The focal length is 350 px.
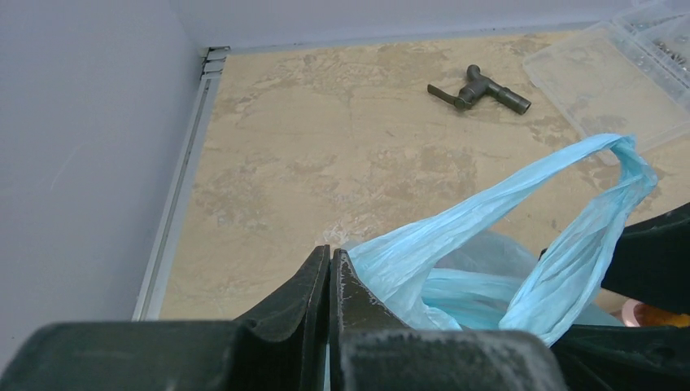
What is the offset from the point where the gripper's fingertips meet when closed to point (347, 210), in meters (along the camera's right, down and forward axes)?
(0.004, -0.009, 0.303)

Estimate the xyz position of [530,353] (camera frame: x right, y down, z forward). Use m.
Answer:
(0.017, 0.014, 0.032)

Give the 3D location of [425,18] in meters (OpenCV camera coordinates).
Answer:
(0.125, -0.298, 0.575)

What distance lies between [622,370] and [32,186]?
48.3 cm

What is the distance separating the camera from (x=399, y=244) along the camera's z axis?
6.02 inches

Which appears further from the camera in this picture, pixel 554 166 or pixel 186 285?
pixel 186 285

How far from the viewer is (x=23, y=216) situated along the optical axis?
1.106 ft

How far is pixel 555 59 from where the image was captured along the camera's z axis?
52.7 centimetres

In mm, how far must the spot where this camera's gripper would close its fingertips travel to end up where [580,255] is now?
120

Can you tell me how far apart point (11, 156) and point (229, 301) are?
0.839ft

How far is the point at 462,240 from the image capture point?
0.15 meters

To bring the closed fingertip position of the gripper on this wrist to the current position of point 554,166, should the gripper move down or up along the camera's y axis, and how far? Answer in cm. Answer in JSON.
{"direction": "up", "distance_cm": 3.9}

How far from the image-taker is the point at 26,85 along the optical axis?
0.34 meters

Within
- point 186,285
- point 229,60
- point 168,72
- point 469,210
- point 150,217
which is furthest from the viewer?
point 229,60

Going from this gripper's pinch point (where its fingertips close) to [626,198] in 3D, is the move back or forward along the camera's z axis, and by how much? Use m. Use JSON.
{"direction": "forward", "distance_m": 0.020}

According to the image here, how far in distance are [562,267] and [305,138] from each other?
402 millimetres

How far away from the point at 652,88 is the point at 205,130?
655 millimetres

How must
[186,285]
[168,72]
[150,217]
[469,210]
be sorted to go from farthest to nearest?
[168,72], [150,217], [186,285], [469,210]

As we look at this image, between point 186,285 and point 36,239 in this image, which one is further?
point 186,285

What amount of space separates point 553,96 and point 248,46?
1.674 feet

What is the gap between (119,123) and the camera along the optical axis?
458mm

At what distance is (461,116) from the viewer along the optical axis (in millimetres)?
499

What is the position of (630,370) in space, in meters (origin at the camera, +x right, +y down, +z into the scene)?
(0.113, 0.069, 0.140)

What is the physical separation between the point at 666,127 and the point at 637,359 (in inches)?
18.33

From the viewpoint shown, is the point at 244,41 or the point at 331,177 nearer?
the point at 331,177

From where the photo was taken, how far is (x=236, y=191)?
1.587 ft

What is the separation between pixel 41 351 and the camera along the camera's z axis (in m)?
0.03
